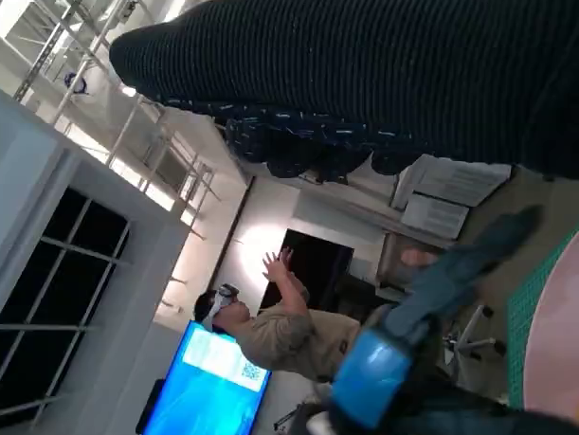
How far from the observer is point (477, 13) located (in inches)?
3.16

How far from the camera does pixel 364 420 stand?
0.627 ft

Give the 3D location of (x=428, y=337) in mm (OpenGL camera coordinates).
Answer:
(70, -60, -191)

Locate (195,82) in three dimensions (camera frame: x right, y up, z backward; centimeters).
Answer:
(-2.5, 3.6, -10.2)

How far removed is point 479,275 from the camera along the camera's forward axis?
19.0 cm

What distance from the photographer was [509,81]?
7.9 cm

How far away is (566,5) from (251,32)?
0.224 ft

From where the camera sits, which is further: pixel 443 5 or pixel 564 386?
pixel 564 386

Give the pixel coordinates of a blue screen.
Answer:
(210,379)

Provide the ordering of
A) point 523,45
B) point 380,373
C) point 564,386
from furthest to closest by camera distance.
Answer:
point 564,386 → point 380,373 → point 523,45

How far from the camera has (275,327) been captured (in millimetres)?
1382

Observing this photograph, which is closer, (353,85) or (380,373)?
(353,85)

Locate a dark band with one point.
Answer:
(386, 72)

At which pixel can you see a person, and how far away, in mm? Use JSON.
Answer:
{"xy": [273, 333], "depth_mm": 1369}

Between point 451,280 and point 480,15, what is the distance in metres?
0.14

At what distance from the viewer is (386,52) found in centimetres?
8.7

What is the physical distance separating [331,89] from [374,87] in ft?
0.04

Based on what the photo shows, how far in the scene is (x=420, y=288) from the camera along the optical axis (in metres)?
0.20

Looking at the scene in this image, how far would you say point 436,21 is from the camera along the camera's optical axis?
83mm

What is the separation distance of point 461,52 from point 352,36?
25 mm
